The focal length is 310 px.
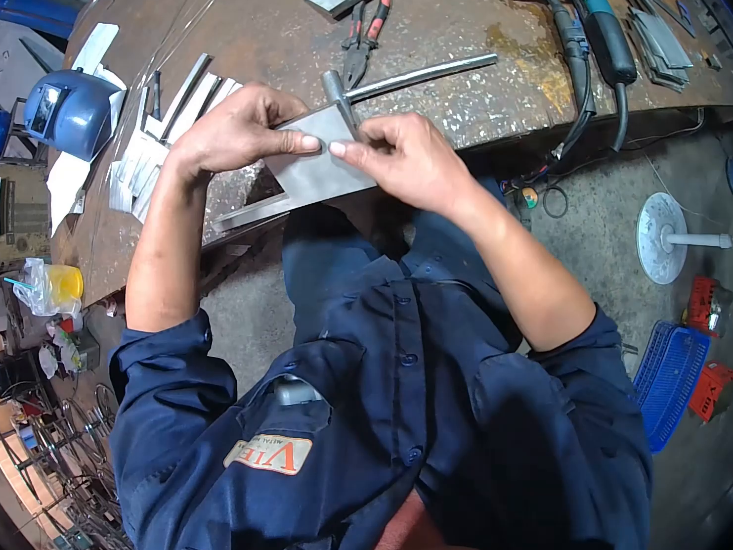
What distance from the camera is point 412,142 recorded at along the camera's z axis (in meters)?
0.23

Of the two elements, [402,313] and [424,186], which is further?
[402,313]

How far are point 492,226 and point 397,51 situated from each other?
10.59 inches

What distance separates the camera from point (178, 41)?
380 millimetres

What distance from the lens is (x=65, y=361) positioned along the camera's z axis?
1236 mm

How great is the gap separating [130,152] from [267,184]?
0.29 metres

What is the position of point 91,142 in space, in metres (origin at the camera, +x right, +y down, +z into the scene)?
(-0.574, -0.283, 0.396)

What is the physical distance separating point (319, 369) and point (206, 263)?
106.3 cm

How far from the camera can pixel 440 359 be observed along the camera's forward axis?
0.948ft

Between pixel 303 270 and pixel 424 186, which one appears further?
pixel 303 270

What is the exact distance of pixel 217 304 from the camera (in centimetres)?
118.9

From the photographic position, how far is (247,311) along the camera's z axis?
1165mm

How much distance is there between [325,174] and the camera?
0.968ft

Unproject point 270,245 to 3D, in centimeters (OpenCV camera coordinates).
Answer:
(-36.6, -11.1, 111.6)

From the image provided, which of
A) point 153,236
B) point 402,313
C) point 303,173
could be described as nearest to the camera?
point 153,236

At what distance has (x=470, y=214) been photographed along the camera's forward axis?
248mm

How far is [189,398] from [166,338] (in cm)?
6.7

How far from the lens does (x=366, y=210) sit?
996 mm

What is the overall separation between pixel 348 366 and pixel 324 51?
0.41 metres

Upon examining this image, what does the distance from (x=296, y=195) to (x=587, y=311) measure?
0.34 meters

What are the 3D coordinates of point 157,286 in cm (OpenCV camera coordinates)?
(-20.7, 1.2, 25.0)

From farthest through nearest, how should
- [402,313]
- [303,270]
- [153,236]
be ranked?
1. [303,270]
2. [402,313]
3. [153,236]

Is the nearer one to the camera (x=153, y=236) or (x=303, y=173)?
(x=153, y=236)
